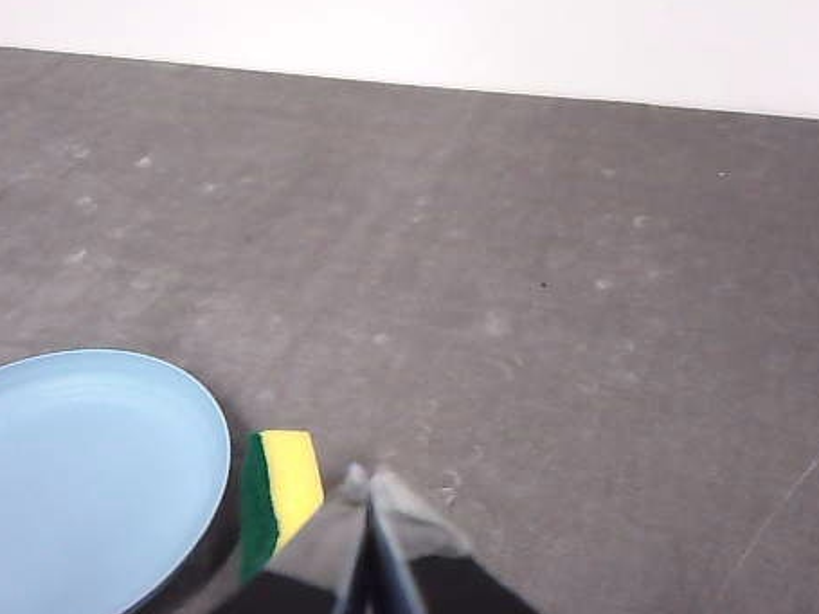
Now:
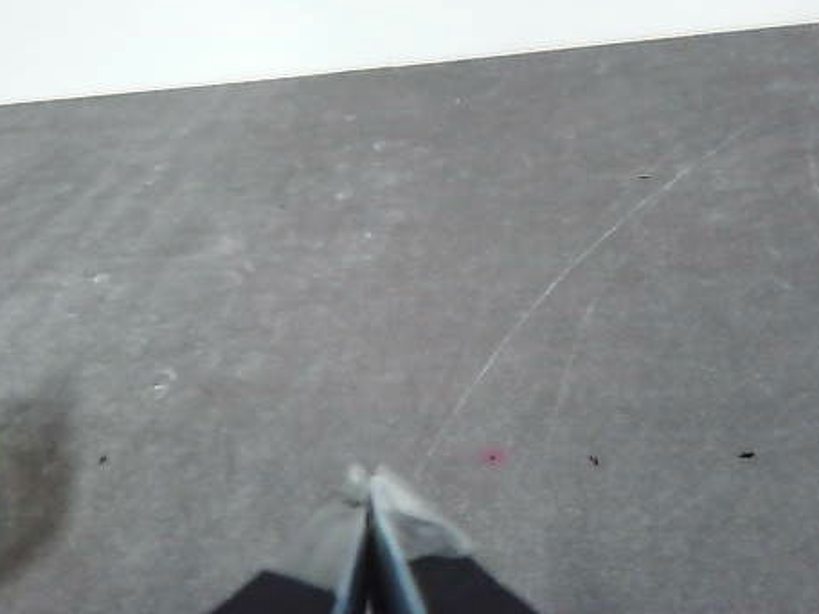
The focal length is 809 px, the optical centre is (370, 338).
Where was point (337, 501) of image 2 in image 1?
on the gripper
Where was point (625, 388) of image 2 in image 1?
out of view
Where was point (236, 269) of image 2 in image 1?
[506, 360]
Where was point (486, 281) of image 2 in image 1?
[750, 441]
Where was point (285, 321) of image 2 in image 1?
[555, 439]
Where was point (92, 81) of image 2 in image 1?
[350, 65]
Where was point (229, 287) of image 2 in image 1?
[501, 381]
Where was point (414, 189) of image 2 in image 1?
[677, 296]
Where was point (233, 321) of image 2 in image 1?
[507, 426]
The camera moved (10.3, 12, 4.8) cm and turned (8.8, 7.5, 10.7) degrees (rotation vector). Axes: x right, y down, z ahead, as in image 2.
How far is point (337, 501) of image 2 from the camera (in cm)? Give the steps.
Match in image 1: it moves with the camera, so can't triangulate
Estimated depth ~ 11.6 cm
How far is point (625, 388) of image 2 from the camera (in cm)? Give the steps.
Match in image 1: out of view, so can't triangulate
Estimated depth ~ 32.8 cm
